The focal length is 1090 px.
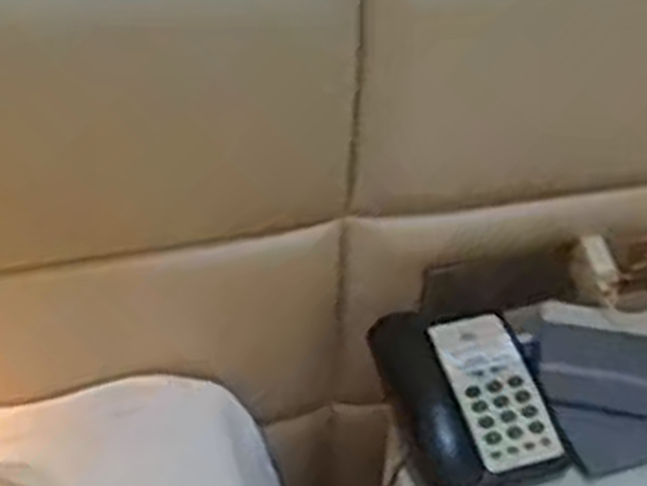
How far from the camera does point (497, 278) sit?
121.1 centimetres

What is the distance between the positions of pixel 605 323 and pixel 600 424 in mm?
119

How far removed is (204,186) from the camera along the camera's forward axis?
1.051 meters

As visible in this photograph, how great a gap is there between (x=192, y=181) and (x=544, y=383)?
0.399 metres

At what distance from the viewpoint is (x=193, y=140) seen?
102.2cm

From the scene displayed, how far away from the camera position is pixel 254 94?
1006mm

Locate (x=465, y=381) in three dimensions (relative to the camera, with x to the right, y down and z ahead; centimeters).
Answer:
(14.0, 13.6, 106.8)

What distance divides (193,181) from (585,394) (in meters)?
0.438

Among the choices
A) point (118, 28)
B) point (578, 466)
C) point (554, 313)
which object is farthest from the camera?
point (554, 313)

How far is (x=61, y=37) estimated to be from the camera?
0.942 metres

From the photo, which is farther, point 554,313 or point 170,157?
point 554,313

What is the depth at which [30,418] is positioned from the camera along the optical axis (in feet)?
3.586

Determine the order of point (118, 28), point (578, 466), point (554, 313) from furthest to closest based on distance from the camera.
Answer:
point (554, 313), point (578, 466), point (118, 28)

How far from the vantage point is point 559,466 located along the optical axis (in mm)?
1038

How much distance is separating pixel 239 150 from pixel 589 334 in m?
0.404

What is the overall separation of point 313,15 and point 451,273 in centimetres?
36.3

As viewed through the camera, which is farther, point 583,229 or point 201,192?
point 583,229

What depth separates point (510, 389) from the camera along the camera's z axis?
1066 millimetres

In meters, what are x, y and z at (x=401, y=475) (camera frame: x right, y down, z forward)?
(0.075, 0.222, 1.041)

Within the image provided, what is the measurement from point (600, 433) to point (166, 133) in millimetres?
507

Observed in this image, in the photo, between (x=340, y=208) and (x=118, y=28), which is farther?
(x=340, y=208)

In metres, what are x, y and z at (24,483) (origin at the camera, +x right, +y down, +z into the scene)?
(-0.215, 0.173, 0.802)

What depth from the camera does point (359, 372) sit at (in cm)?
128.7
